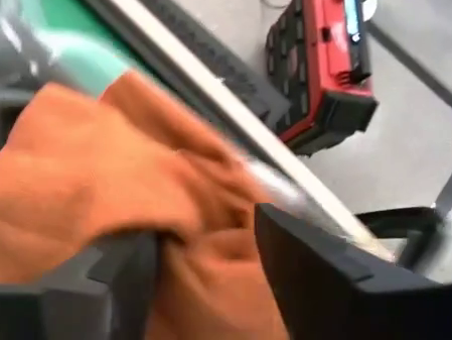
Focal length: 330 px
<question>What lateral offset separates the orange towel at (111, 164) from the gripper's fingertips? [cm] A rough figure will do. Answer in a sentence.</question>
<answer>Taken left-right from the claw, the orange towel at (111, 164) is located 3 centimeters to the left.</answer>
